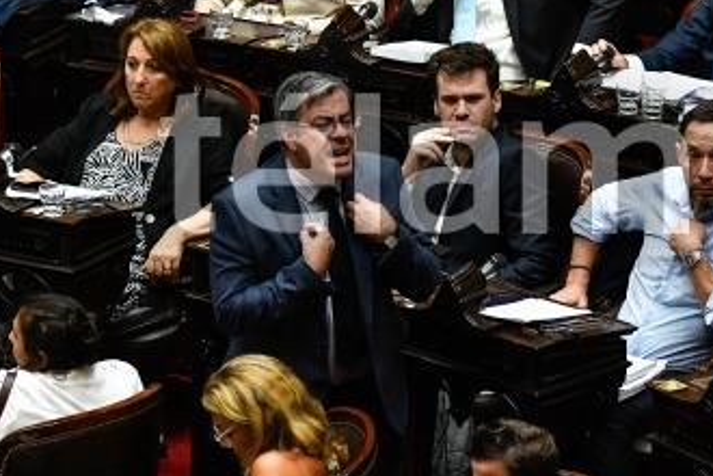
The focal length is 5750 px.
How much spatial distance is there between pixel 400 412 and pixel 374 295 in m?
0.25

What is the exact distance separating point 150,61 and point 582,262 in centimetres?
131

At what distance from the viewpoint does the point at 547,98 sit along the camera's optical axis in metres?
13.7

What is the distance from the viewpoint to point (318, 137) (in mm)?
11774

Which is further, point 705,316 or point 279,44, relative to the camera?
point 279,44

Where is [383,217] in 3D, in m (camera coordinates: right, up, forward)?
(0.05, 0.04, 11.68)

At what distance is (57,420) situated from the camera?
36.5ft

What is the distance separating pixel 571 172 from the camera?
12.9 m

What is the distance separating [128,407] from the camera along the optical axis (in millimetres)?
11245

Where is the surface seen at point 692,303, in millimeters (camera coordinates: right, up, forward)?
(717, -141, 12276)

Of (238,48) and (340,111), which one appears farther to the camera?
(238,48)

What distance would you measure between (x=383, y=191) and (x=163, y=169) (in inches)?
60.0

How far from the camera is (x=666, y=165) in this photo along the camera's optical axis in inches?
517

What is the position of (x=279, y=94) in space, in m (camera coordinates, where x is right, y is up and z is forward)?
(-0.16, 0.30, 12.05)

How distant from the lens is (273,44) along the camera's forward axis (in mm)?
14506

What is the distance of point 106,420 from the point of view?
1121 centimetres

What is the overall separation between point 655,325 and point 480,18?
2.50m

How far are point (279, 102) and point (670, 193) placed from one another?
3.04 ft

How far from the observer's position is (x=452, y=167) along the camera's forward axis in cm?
1285

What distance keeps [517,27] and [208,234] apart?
1.90m

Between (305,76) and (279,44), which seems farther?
(279,44)
